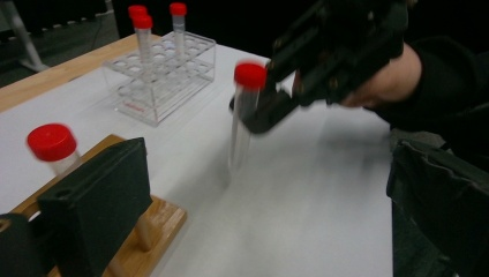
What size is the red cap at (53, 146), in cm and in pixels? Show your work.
True size ≈ 2.1 cm
Edges: (43, 125), (59, 158)
Size in pixels = √((59 − 43)² + (158 − 125)²) = 37 px
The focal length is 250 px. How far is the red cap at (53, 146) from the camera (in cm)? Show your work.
Distance from the camera = focal length × true size / size in pixels = 250 × 2.1 / 37 = 14.2 cm
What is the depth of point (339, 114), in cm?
41.2
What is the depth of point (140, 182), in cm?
7.9
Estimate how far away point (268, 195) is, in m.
0.28
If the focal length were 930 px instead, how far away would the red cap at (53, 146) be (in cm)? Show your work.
Distance from the camera = focal length × true size / size in pixels = 930 × 2.1 / 37 = 52.8 cm
